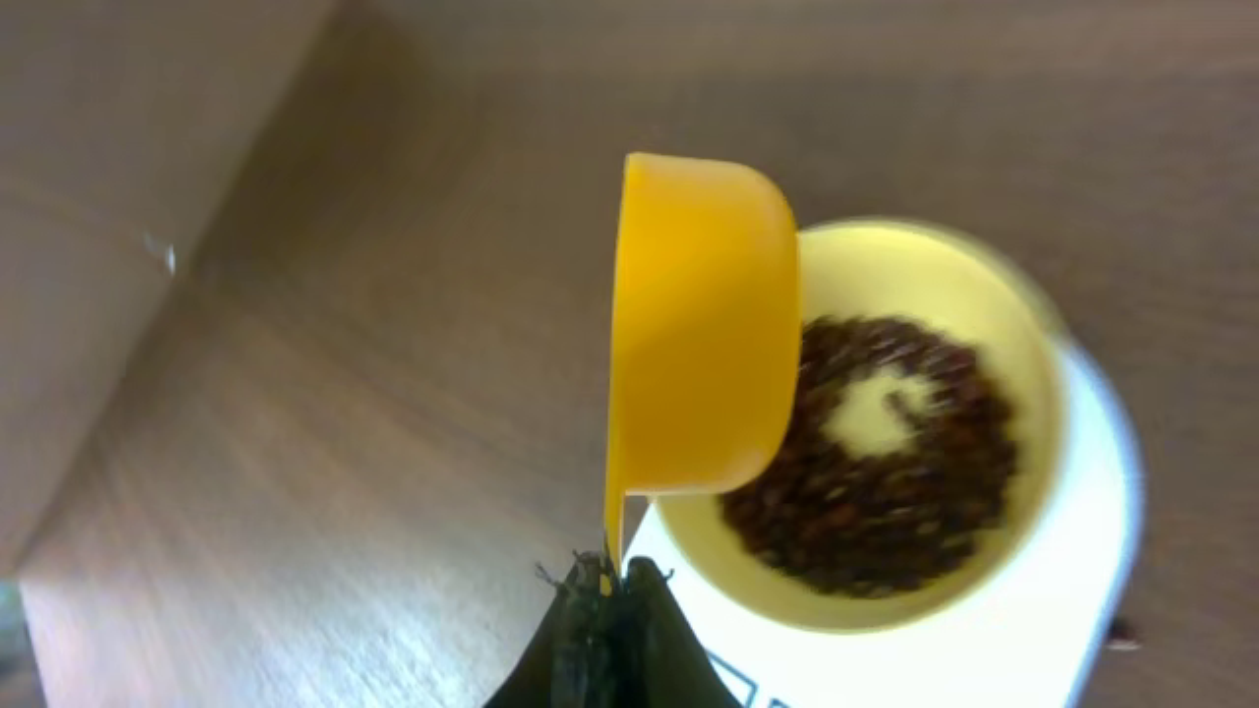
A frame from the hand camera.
The longest visible dimension of the yellow scoop at (705,301) is 2.5 inches.
From the camera's viewpoint, the farther of the yellow scoop at (705,301) and the white scale at (998,651) is the white scale.
